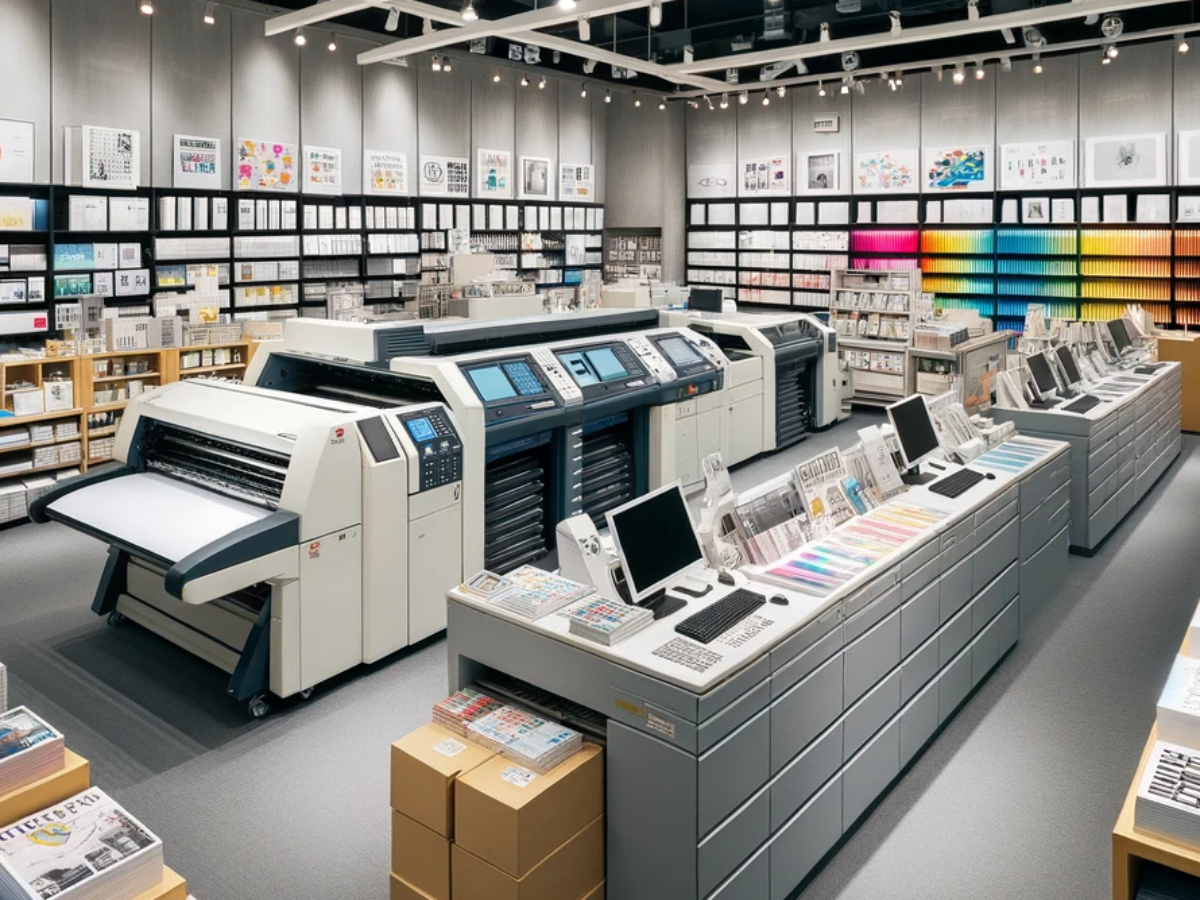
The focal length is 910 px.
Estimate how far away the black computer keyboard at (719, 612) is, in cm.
265.8
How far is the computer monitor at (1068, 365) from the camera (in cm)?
676.8
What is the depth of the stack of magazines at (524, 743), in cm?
247.9
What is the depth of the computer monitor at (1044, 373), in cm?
614.5
